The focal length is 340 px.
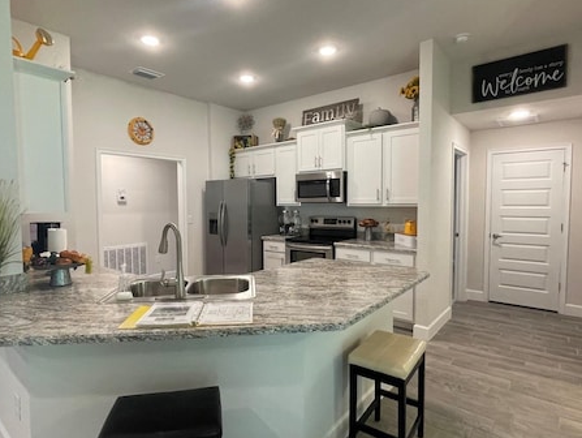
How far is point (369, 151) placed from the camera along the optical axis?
4.10 m

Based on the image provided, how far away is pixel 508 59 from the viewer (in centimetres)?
345

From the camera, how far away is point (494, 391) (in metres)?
2.57

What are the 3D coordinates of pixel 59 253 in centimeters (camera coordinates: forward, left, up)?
(214, 149, -22)

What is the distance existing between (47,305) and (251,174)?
3.88 m

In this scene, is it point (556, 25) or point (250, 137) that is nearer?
point (556, 25)

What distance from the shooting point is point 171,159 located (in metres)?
4.79

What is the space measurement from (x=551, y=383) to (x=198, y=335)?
9.41 ft

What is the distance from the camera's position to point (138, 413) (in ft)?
4.19

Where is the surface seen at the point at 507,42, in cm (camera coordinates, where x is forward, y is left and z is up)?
(332, -203, 167)

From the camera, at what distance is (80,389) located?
1495 millimetres

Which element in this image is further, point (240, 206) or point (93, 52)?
point (240, 206)

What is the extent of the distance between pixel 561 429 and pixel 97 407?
2666 millimetres

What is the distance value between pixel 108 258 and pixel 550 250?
19.6 feet

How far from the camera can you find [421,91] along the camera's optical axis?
132 inches

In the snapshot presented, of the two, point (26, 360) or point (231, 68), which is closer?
point (26, 360)

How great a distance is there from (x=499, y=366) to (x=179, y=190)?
4.25 metres

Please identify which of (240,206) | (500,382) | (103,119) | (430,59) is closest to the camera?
(500,382)

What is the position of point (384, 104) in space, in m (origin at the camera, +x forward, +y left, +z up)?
(4.34, -1.16, 1.43)

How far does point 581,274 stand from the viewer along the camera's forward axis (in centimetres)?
418

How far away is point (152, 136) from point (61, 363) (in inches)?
142

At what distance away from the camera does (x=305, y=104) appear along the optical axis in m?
5.08

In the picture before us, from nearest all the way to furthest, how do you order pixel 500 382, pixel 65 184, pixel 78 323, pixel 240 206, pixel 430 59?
pixel 78 323 < pixel 65 184 < pixel 500 382 < pixel 430 59 < pixel 240 206
